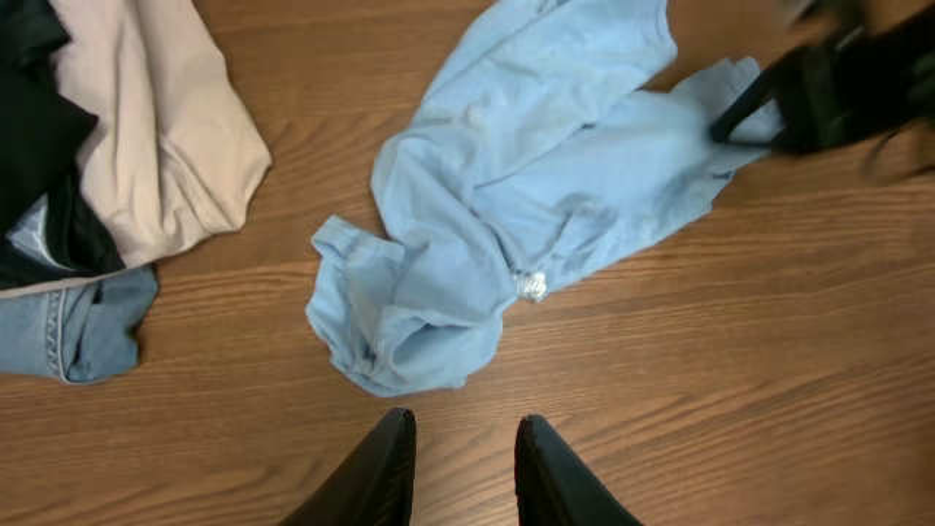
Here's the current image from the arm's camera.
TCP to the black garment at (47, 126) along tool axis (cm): 22.2
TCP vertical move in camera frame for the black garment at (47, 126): up
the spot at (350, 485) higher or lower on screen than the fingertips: lower
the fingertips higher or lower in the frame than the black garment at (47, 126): lower
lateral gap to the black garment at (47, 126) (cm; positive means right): -25.7
